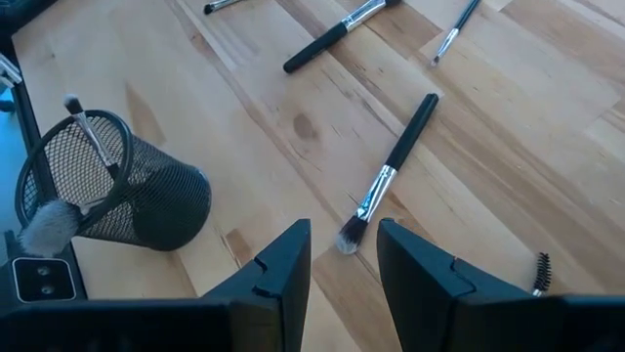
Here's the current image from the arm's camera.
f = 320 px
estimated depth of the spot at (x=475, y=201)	0.229 metres.
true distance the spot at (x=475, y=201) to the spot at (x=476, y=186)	0.012 metres.
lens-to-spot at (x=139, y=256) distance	0.286 metres.
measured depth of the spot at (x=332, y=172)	0.265 metres.
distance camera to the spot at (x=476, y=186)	0.233 metres.
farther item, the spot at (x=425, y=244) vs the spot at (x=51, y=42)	The spot at (x=51, y=42).
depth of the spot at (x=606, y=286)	0.193 metres.
